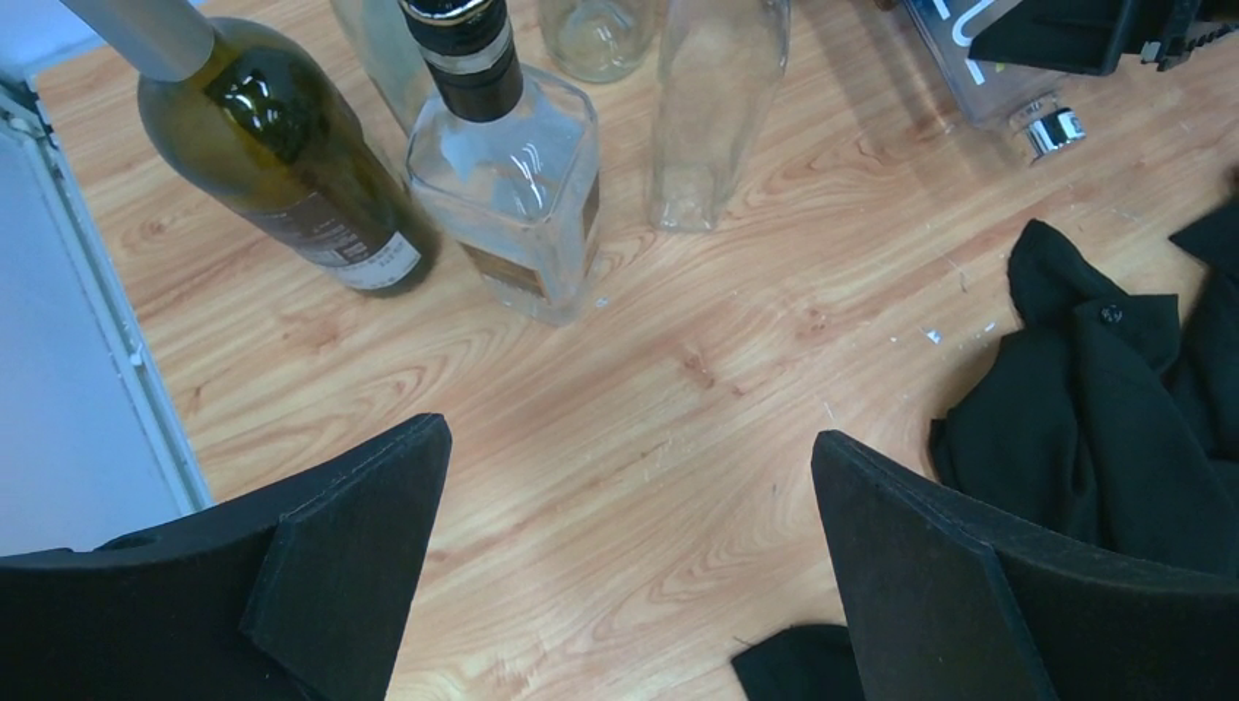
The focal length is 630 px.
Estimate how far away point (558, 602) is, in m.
0.404
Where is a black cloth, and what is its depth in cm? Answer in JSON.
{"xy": [1086, 441], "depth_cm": 38.9}
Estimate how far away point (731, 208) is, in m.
0.452
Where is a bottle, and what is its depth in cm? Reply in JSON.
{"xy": [252, 124], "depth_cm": 24.2}
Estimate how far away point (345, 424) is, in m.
0.420
